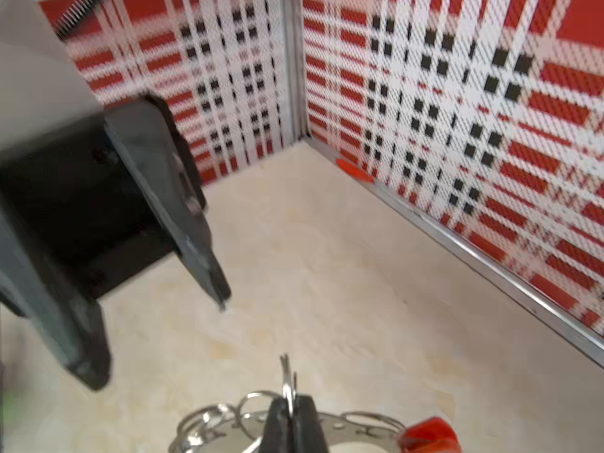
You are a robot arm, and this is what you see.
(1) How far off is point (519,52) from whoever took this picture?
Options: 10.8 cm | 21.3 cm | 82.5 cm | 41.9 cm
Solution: 41.9 cm
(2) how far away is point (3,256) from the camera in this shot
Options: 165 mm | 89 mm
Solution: 89 mm
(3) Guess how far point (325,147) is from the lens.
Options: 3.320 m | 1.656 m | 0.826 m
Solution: 0.826 m
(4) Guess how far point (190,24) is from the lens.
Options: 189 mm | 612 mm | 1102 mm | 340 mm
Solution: 612 mm
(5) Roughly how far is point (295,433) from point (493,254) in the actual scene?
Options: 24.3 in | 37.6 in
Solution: 24.3 in
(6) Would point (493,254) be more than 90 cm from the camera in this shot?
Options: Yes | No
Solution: No
